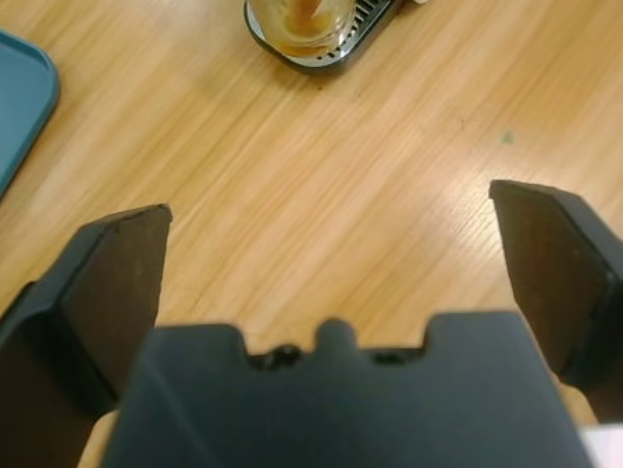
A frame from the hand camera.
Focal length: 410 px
Say how far pixel <173, 180> is from the coffee near <305, 7>. Give it in inches.

approximately 5.7 in

In terms of distance to the camera, which is greater: pixel <7, 96> or the coffee near <305, 7>?

pixel <7, 96>

So how far away from us is pixel <301, 22> in this picture (inches)?

approximately 9.2 in

How much extra depth does pixel <239, 105> have over pixel <556, 272> (inches)?

approximately 8.3 in

Estimate how far from the lens pixel <31, 323> is. Give it in inches.

approximately 2.8 in

What depth would a depth sensor at the camera report for pixel <9, 367> (inches)?

approximately 2.6 in

